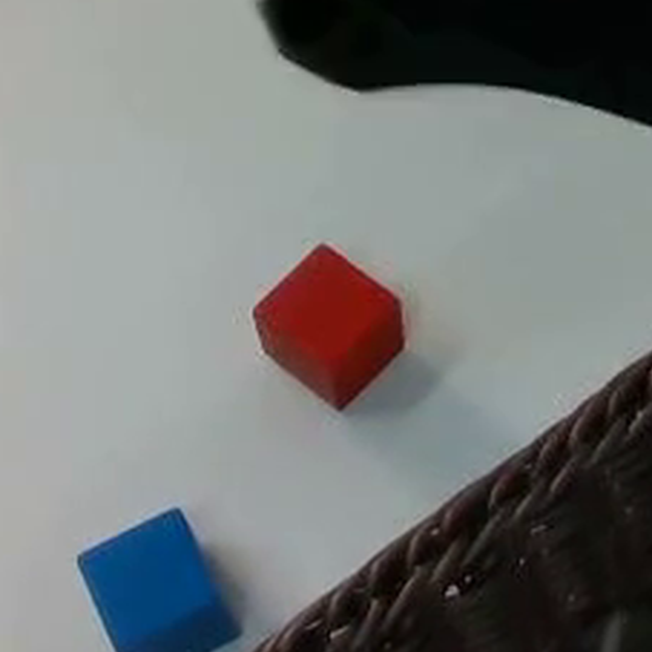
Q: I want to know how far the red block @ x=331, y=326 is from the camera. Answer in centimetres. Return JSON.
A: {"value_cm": 48.2}
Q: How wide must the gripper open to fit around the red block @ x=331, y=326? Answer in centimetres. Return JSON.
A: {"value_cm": 3.7}
